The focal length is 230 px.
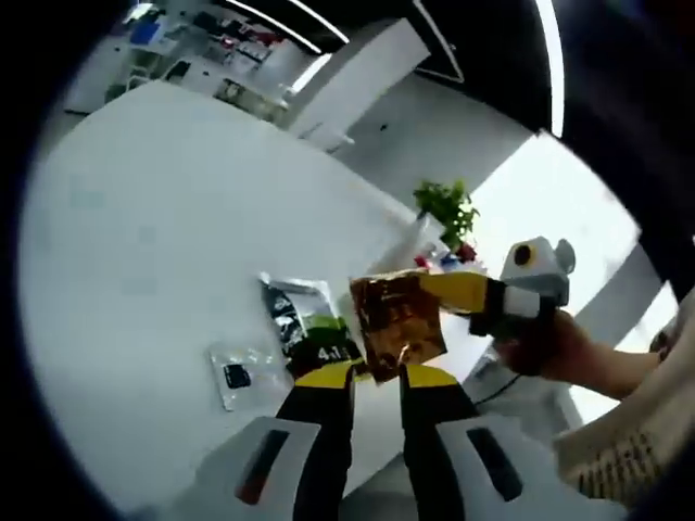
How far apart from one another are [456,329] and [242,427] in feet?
2.145

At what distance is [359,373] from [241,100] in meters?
4.548

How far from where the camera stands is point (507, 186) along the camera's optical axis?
2.103 meters

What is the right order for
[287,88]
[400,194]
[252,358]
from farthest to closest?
[287,88] → [400,194] → [252,358]

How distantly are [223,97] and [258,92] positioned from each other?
6.851 ft

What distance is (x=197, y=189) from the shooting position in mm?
271

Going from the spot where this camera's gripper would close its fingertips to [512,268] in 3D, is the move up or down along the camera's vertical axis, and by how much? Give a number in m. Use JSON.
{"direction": "up", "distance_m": 0.049}

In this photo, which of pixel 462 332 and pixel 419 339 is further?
pixel 462 332

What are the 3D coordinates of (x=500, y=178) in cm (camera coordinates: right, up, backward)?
(145.5, 99.1, -214.5)

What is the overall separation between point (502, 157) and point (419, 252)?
264.0cm

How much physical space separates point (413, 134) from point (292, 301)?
3075 mm

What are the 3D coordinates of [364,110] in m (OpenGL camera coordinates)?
(-0.073, 1.989, -2.428)

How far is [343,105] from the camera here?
2259 mm

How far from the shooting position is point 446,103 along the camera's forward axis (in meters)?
2.429

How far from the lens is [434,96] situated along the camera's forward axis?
2505 mm

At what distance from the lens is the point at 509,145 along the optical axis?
2.068 metres

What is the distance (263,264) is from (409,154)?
9.464 ft

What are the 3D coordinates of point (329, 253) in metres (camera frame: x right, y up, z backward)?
(-0.078, 0.026, -0.440)

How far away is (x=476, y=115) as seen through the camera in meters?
2.249

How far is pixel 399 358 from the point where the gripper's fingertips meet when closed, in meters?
0.025

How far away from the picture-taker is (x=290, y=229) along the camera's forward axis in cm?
39.6

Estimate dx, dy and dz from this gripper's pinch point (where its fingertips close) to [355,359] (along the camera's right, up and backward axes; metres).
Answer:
(-0.016, -0.071, -0.160)

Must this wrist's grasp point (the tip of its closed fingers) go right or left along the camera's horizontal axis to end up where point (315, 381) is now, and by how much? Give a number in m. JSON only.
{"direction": "left", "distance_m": 0.021}

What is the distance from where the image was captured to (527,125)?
1.925m

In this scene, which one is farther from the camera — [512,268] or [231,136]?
[231,136]

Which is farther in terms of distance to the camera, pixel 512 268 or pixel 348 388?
pixel 512 268

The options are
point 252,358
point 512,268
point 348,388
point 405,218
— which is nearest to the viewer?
point 348,388
